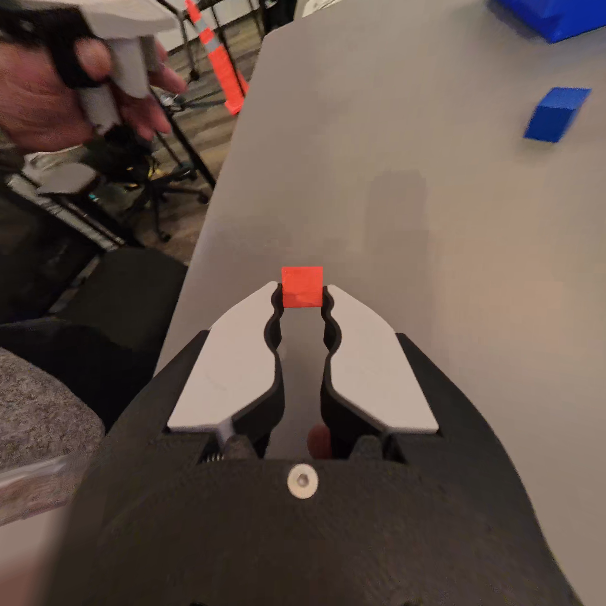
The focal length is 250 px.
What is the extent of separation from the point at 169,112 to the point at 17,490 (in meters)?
3.758

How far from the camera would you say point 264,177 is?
311mm

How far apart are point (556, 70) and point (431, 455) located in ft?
1.259

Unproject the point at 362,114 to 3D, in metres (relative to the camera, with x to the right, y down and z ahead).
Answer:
(0.073, -0.230, 0.311)

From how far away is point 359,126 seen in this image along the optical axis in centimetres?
30.1

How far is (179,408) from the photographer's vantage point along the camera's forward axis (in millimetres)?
68

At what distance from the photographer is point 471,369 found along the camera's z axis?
15.0 centimetres

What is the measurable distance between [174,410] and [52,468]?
0.764 ft

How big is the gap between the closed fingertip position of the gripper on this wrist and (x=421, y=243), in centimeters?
11.5

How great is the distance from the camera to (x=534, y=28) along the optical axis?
283 millimetres

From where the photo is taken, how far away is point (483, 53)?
29.4 centimetres

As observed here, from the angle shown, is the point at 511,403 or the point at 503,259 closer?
the point at 511,403

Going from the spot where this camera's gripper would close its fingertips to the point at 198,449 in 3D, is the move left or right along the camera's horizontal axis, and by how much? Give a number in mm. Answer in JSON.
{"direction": "left", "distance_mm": 25}

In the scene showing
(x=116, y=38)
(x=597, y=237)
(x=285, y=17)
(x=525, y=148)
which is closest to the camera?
(x=597, y=237)

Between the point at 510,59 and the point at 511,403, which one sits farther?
the point at 510,59

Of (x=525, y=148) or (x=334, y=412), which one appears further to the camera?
(x=525, y=148)

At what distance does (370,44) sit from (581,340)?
49.5 cm

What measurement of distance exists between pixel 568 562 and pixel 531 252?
0.163m

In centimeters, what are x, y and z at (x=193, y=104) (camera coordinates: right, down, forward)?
(-116.8, -211.6, 270.7)

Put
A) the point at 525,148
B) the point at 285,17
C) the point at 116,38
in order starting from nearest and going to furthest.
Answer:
the point at 116,38 < the point at 525,148 < the point at 285,17

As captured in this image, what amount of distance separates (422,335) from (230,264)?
187 millimetres

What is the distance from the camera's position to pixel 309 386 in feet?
0.572

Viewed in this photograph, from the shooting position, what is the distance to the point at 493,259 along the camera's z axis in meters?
0.177

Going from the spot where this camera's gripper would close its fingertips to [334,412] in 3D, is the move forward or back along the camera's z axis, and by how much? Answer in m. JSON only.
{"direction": "back", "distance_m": 0.072}

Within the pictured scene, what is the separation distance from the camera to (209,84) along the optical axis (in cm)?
295.2

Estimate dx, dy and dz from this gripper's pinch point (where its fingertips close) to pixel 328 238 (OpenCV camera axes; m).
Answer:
(0.023, -0.051, 0.088)

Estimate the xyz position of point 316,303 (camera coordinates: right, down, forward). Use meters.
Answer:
(0.006, 0.000, 0.125)
